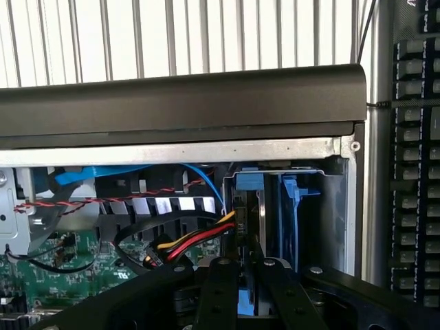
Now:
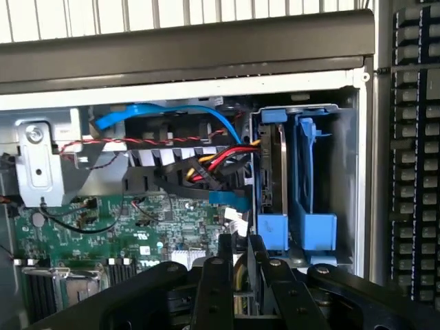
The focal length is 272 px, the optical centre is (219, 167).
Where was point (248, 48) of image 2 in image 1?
[217, 109]
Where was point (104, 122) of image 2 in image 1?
[63, 179]
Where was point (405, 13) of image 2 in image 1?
[406, 46]
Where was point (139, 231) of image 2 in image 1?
[120, 270]
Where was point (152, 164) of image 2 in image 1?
[126, 212]
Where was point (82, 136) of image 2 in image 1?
[38, 195]
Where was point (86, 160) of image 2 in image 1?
[40, 222]
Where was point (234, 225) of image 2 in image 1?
hidden
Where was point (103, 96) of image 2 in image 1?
[54, 157]
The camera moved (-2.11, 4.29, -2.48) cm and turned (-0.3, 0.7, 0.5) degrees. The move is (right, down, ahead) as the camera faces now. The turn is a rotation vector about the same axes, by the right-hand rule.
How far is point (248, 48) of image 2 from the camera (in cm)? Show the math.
In image 1: (217, 109)
Lens distortion: small
Without the rotation = (217, 109) rotated by (0.3, -0.7, -0.5) degrees = (213, 108)
Shift in y = 108 − 48 = 60 px
Pixels from centre = 108 − 167 = -59 px
Depth = (focal length × move down − pixels from centre × move ahead) ÷ shift = (272 × 4.29 − (-59) × (-2.48)) ÷ 60 = (1166.88 − 146.32) ÷ 60 = 1020.56 ÷ 60 = 17.0 cm
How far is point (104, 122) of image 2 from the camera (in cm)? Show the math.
In image 1: (63, 179)
Lens distortion: small
Without the rotation = (63, 179) rotated by (0.3, -0.7, -0.5) degrees = (59, 179)
Shift in y = 179 − 122 = 57 px
Pixels from centre = 179 − 167 = 12 px
Depth = (focal length × move down − pixels from centre × move ahead) ÷ shift = (272 × 4.29 − 12 × (-2.48)) ÷ 57 = (1166.88 − (-29.76)) ÷ 57 = 1196.64 ÷ 57 = 21.0 cm
